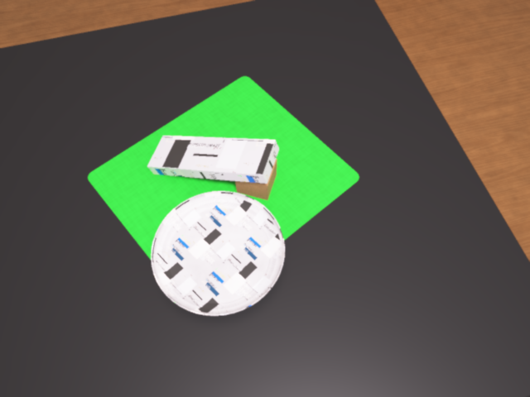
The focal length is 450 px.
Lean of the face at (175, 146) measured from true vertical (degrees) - 72 degrees
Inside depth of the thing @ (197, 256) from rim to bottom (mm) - 16 mm
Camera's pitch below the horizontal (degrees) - 61 degrees
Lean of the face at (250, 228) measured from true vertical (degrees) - 90 degrees
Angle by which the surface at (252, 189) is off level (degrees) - 90 degrees
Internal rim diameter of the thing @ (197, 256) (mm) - 177 mm
